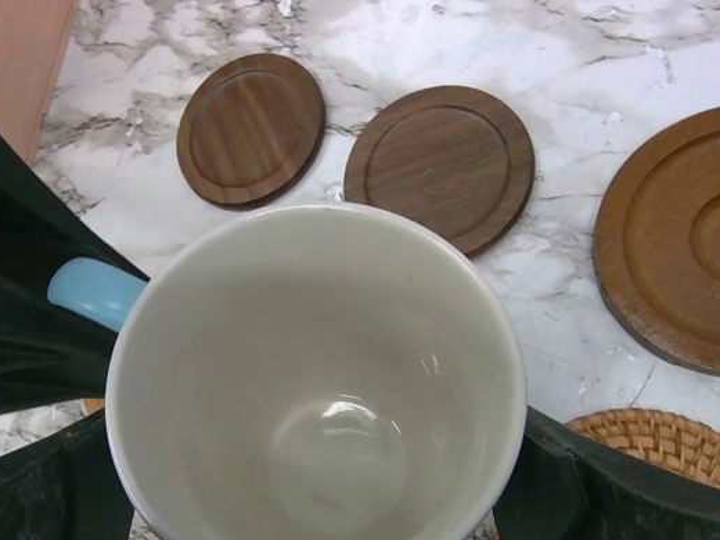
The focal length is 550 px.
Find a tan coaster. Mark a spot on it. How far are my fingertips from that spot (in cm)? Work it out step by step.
Where the fingertips would meet: at (312, 401), depth ~ 14.9 cm
Tan coaster: at (687, 220), depth ~ 21.6 cm
Forward = object depth - fingertip depth = 21.6 - 14.9 = 6.7 cm
Right of the fingertips ~ 14.7 cm
Down from the fingertips ~ -6.4 cm
Total distance = sqrt(forward**2 + right**2 + down**2) = sqrt(6.7**2 + 14.7**2 + (-6.4)**2) = 17.4 cm
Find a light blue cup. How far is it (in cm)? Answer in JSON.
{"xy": [315, 395], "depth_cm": 16.0}
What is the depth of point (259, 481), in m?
0.148
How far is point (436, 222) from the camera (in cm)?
25.3
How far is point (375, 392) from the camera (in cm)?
15.1
